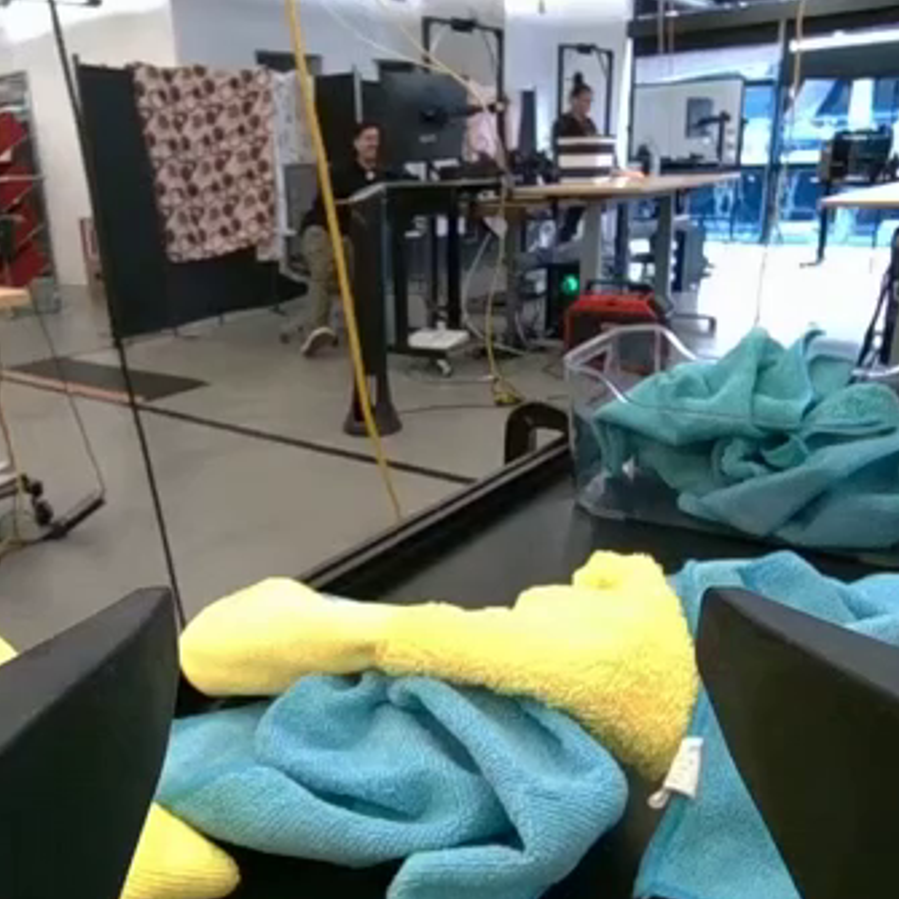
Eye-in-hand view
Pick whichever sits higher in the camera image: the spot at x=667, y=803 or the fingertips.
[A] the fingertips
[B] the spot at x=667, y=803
[A] the fingertips
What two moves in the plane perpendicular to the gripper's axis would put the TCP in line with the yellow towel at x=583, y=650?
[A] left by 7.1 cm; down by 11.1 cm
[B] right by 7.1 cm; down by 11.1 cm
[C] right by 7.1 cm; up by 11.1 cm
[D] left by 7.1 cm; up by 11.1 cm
[B] right by 7.1 cm; down by 11.1 cm
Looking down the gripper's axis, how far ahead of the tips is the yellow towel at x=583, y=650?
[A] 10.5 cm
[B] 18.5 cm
[B] 18.5 cm
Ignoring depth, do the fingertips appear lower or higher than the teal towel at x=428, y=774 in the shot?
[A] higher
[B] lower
[A] higher
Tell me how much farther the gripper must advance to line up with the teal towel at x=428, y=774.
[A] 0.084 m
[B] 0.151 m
[B] 0.151 m
